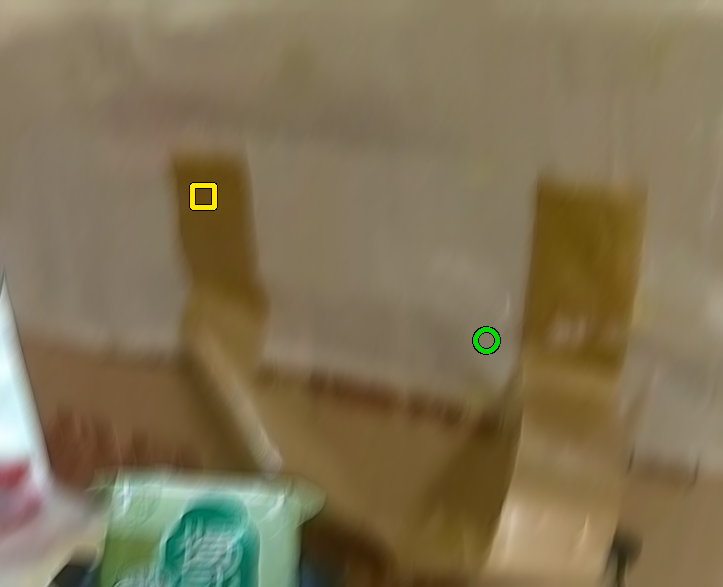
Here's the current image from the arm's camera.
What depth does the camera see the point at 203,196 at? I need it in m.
0.233
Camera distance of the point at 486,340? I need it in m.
0.210
